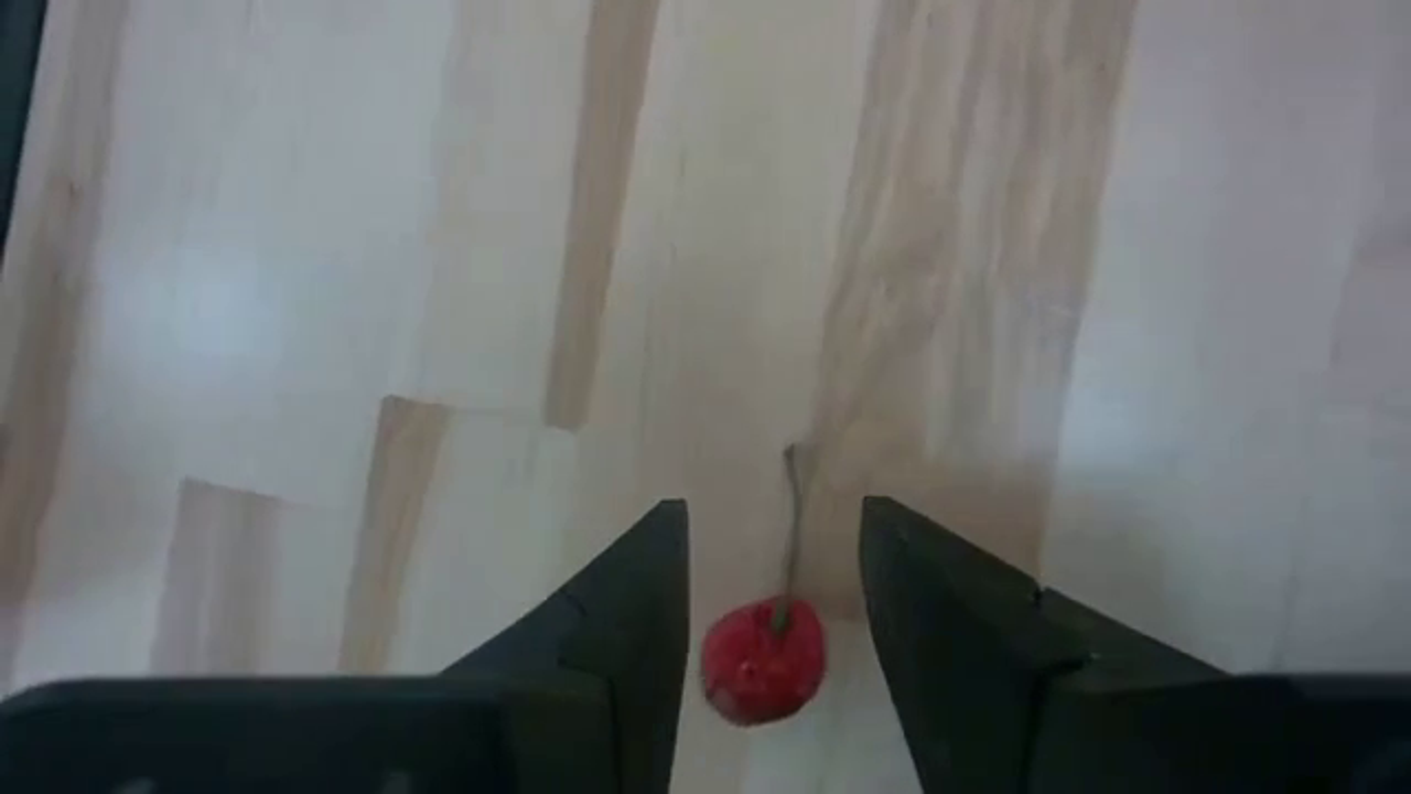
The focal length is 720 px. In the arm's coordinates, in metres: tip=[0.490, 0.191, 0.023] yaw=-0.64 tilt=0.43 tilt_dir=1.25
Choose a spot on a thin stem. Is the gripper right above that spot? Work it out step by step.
Thin stem: pixel (794, 526)
Where the gripper would land: (784, 506)
Error right in the picture ≈ 0.002 m
Error up in the picture ≈ -0.004 m
Picture right, in the arm's axes = (cos(yaw), sin(yaw)) = (cos(-0.64), sin(-0.64)) = (0.802, -0.597)
Picture up, in the arm's axes = (-sin(yaw), cos(yaw)) = (0.597, 0.802)
Move = error right * picture right + error up * picture up = 0.002 * (0.802, -0.597) + (-0.004) * (0.597, 0.802) = (-0.001, -0.004) m
Goal = tip + move = (0.490, 0.191) + (-0.001, -0.004) = (0.489, 0.187) m
Distance to move = sqrt((-0.001)^2 + (-0.004)^2) = 0.004 m
Lined up (within 0.02 m)? 0.004 < 0.02, so yes
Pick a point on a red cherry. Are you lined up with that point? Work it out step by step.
Red cherry: pixel (763, 658)
Where the gripper would land: (784, 506)
Error right in the picture ≈ -0.003 m
Error up in the picture ≈ -0.023 m
Picture right, in the arm's axes = (cos(yaw), sin(yaw)) = (cos(-0.64), sin(-0.64)) = (0.802, -0.597)
Picture up, in the arm's axes = (-sin(yaw), cos(yaw)) = (0.597, 0.802)
Move = error right * picture right + error up * picture up = -0.003 * (0.802, -0.597) + (-0.023) * (0.597, 0.802) = (-0.016, -0.017) m
Goal = tip + move = (0.490, 0.191) + (-0.016, -0.017) = (0.474, 0.174) m
Distance to move = sqrt((-0.016)^2 + (-0.017)^2) = 0.023 m
Lined up (within 0.02 m)? 0.023 >= 0.02, so no
